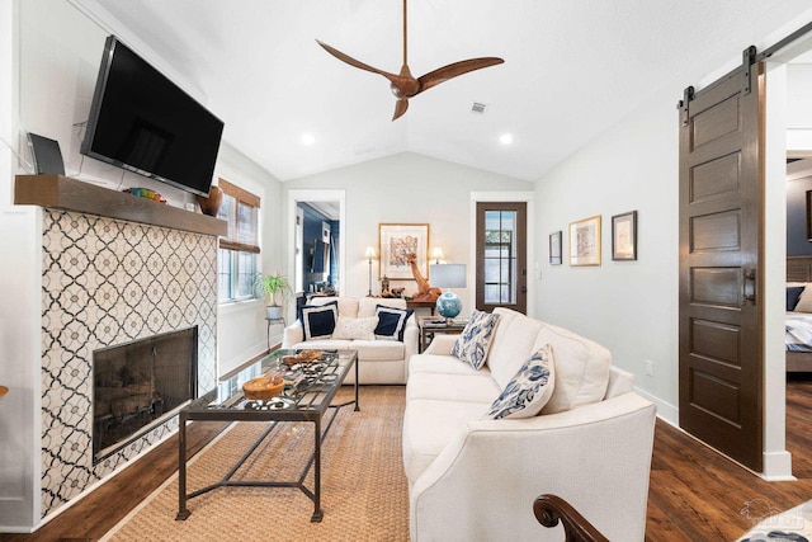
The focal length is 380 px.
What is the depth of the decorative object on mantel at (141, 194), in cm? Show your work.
Endpoints: (123, 189), (166, 201)
Actual size ≈ 28.4 cm
Apparent size = √((166 - 123)² + (201 - 189)²) = 45 px
Depth = focal length · actual size / apparent size = 380 · 28.4 / 45 = 239.8 cm
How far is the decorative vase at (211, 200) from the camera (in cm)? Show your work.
Endpoints: (213, 185), (213, 217)
Actual size ≈ 26.5 cm
Apparent size = 217 - 185 = 32 px
Depth = focal length · actual size / apparent size = 380 · 26.5 / 32 = 314.7 cm
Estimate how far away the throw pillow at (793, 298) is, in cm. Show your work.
Endpoints: (791, 285), (791, 311)
Actual size ≈ 32.3 cm
Apparent size = 311 - 285 = 26 px
Depth = focal length · actual size / apparent size = 380 · 32.3 / 26 = 472.1 cm
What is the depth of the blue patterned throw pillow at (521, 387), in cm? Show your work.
Endpoints: (551, 347), (493, 420)
Actual size ≈ 35.0 cm
Apparent size = √((551 - 493)² + (420 - 347)²) = 93 px
Depth = focal length · actual size / apparent size = 380 · 35.0 / 93 = 143.0 cm
